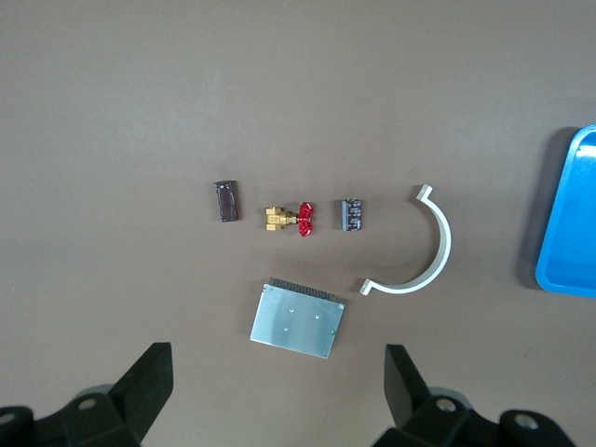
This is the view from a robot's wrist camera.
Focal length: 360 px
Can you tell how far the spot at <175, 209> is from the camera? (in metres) I'd say 0.573 metres.
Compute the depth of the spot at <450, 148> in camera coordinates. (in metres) Depth: 0.559 metres.
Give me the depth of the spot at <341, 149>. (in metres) I'd estimate 0.558 metres.
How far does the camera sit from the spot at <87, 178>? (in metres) Somewhere near 0.561 metres.
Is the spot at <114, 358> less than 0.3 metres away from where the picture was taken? no
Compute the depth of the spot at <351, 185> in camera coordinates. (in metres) 0.568 metres.
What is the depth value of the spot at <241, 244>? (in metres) 0.584 metres, roughly.
